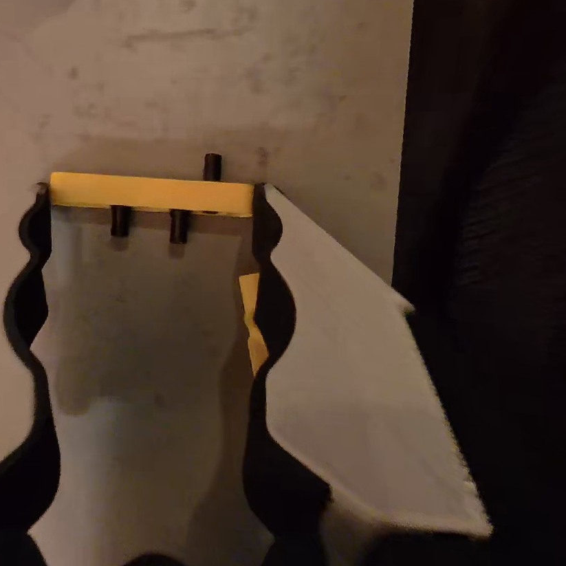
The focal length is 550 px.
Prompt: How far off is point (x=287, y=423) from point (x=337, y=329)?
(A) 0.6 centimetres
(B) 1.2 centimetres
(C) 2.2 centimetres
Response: C

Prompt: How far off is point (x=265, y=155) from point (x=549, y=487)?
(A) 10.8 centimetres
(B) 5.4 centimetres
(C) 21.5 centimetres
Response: A

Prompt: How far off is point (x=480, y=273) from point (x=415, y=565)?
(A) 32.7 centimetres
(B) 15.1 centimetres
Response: B

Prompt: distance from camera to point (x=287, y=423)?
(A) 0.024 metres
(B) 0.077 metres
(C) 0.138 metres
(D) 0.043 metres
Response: B

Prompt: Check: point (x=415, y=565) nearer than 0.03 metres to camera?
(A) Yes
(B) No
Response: B

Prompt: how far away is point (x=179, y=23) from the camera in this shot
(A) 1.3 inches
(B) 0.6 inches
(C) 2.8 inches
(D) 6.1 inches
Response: D

